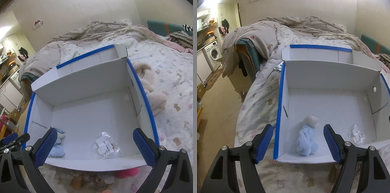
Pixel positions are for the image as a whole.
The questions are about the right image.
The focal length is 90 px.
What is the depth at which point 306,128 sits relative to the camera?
198 millimetres

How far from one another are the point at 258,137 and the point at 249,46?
46.7cm

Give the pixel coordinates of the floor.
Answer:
[219,104]

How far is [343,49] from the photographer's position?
38.8 centimetres

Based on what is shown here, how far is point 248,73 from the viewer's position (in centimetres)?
51.1

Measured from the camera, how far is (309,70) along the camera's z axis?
0.25 meters

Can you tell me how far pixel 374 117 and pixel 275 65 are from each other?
1.763 ft

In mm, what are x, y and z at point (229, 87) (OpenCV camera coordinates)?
(-1025, -163, 1202)

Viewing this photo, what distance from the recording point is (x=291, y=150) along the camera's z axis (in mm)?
216

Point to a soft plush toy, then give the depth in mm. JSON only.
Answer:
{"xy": [308, 138], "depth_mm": 174}

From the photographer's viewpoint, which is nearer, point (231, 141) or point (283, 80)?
point (283, 80)

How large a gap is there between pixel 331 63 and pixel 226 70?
2.097ft

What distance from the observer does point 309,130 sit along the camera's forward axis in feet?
0.64

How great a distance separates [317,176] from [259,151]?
0.21m

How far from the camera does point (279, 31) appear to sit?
2.551ft

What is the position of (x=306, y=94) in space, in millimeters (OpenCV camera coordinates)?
(44, -8, 310)

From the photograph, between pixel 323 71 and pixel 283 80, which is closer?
pixel 283 80

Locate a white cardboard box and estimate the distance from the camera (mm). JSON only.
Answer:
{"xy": [329, 77], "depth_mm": 262}

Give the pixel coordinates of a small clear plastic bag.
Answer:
(357,136)

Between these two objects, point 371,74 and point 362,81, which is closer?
point 371,74

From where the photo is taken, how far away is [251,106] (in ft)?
1.01
